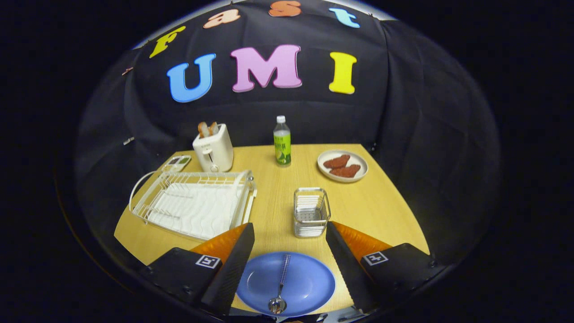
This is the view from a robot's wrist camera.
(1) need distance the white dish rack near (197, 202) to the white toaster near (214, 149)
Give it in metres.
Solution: Estimated: 0.22 metres.
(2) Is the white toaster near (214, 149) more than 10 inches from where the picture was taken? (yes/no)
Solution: yes
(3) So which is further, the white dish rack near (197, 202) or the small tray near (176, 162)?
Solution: It would be the small tray.
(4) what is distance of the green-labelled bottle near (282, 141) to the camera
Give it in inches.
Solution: The camera is 19 inches from the green-labelled bottle near (282, 141).
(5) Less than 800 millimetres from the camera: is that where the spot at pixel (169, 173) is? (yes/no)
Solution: yes
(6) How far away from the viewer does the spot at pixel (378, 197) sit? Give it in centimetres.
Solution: Estimated at 40 centimetres.
